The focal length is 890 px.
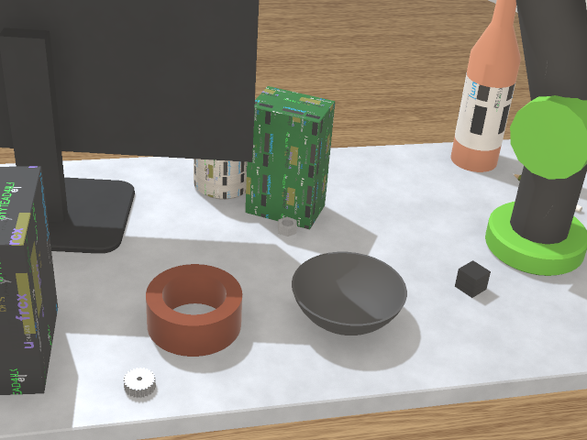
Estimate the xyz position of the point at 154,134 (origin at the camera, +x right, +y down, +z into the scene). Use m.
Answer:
(-0.183, -0.113, 1.177)

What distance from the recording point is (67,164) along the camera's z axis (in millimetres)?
1367

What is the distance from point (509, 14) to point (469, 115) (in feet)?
0.551

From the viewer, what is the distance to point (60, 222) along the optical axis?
122.7 cm

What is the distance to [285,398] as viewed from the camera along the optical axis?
0.998 m

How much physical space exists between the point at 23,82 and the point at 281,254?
399 millimetres

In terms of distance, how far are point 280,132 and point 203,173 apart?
158mm

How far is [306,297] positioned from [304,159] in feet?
0.655

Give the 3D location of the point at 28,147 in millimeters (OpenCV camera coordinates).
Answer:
(-343, -94, 1159)

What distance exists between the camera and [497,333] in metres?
1.110

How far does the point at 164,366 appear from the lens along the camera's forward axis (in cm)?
102.8

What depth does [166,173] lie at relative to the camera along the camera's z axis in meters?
1.363

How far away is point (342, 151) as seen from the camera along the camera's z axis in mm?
1450

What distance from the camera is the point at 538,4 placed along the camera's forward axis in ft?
3.484

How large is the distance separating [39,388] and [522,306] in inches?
23.84

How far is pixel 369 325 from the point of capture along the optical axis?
103.9 centimetres

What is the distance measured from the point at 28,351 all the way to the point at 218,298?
0.248 meters

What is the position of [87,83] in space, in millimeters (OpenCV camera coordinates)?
(-261, -173, 1135)
